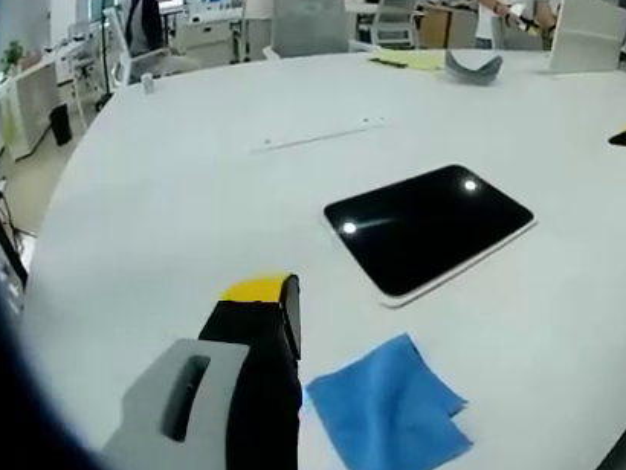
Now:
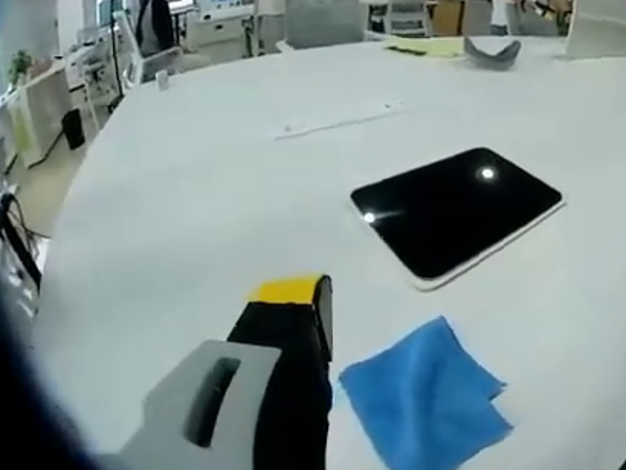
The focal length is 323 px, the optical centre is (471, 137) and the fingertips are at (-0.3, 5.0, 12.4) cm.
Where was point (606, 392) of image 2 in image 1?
[572, 412]
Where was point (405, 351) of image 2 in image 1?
[370, 366]
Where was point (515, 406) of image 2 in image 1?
[476, 423]
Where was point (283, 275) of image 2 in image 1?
[252, 276]
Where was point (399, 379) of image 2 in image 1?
[364, 394]
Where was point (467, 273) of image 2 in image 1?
[434, 292]
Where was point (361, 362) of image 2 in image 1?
[327, 374]
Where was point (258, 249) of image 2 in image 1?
[232, 260]
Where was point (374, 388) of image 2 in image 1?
[341, 401]
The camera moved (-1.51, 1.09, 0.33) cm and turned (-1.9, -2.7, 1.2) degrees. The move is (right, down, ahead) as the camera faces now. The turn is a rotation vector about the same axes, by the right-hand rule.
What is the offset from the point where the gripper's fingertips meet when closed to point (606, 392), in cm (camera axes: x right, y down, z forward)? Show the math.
Same point in image 1: (572, 412)
Lens distortion: too large to triangulate
Depth by eye ≈ 17.8 cm
Right of the camera ≈ 10.7 cm
Down from the camera ≈ 20.2 cm
Offset = (right, down, depth) - fingertips = (10.7, 20.2, 17.8) - (-0.3, 5.0, 12.4) = (11.0, 15.2, 5.4) cm
Between the fingers? no
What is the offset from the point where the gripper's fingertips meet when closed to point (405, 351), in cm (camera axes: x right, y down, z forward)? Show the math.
Same point in image 1: (370, 366)
Lens distortion: too large to triangulate
Depth by eye ≈ 19.1 cm
Right of the camera ≈ -4.8 cm
Down from the camera ≈ 15.4 cm
Offset = (right, down, depth) - fingertips = (-4.8, 15.4, 19.1) - (-0.3, 5.0, 12.4) = (-4.5, 10.4, 6.7) cm
Between the fingers? no
